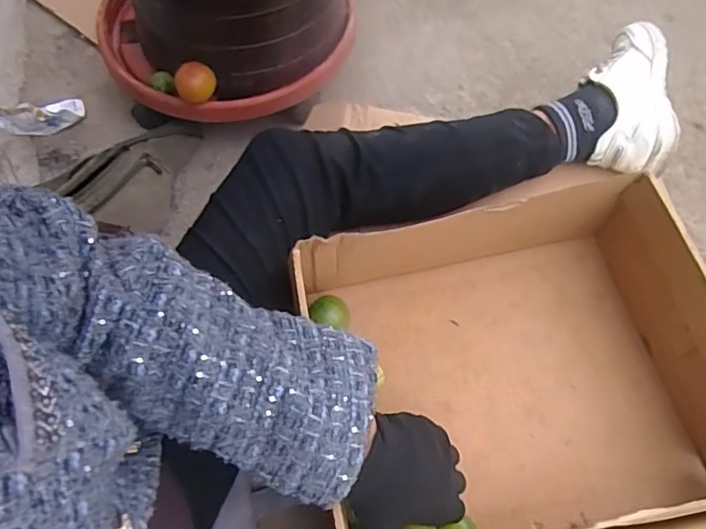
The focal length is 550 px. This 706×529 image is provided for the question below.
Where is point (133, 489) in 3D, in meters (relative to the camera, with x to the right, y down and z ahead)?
(-0.135, 0.138, 0.331)

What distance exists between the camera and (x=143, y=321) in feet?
1.072

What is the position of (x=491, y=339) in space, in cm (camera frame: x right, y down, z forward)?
(13.5, 7.4, 55.1)

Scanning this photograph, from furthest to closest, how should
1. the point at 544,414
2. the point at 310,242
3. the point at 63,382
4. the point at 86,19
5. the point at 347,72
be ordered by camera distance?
the point at 86,19
the point at 347,72
the point at 544,414
the point at 310,242
the point at 63,382

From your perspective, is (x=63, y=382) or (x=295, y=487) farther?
(x=295, y=487)

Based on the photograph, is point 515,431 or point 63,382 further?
point 515,431

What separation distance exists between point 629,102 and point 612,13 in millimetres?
378

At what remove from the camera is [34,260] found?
286 mm

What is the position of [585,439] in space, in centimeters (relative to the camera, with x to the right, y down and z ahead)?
(21.2, 15.9, 51.7)

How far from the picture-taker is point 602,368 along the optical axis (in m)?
0.546

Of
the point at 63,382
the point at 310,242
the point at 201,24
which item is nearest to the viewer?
the point at 63,382

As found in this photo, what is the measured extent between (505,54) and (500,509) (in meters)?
0.655

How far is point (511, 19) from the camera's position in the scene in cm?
90.6

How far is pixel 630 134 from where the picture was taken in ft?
2.031

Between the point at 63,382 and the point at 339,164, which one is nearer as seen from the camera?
the point at 63,382

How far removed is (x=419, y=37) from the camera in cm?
87.4

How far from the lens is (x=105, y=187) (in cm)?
63.4

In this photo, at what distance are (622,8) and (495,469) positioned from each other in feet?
2.576

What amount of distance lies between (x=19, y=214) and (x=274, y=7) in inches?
16.85

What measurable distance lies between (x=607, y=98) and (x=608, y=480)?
0.400m

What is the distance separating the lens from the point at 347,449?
1.151 ft

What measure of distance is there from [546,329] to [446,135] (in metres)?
0.217

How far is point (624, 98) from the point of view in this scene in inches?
24.84
